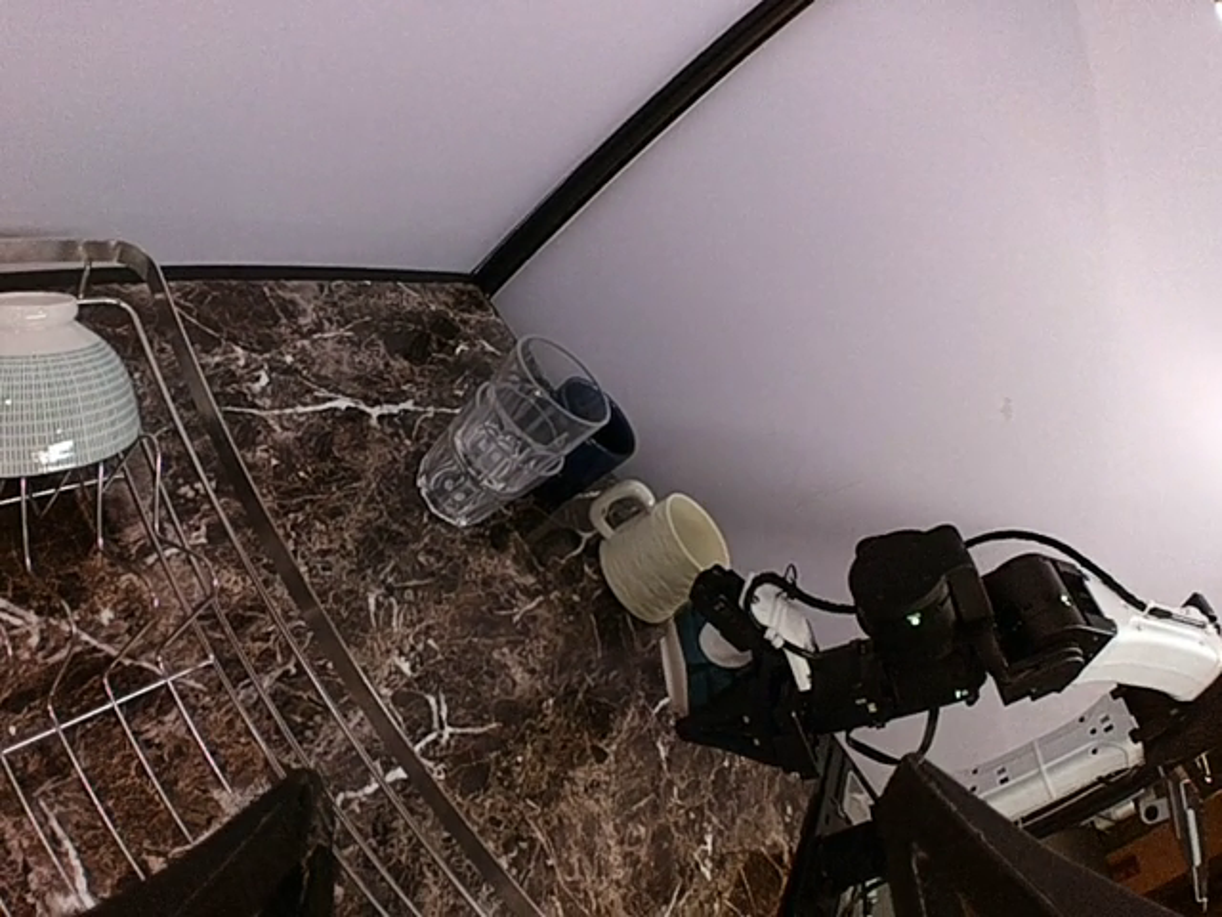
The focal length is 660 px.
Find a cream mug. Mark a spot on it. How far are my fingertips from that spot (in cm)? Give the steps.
Where the fingertips would meet: at (610, 808), depth ~ 9.2 cm
Cream mug: at (652, 554), depth ~ 56.9 cm
Forward = object depth - fingertip depth = 56.9 - 9.2 = 47.7 cm
Right of the fingertips ~ 4.7 cm
Down from the fingertips ~ 2.8 cm
Total distance = sqrt(forward**2 + right**2 + down**2) = sqrt(47.7**2 + 4.7**2 + 2.8**2) = 48.0 cm
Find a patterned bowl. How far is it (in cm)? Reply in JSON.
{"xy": [69, 415], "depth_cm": 19.2}
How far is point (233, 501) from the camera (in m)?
0.35
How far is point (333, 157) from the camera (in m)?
0.46
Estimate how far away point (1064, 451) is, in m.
0.58
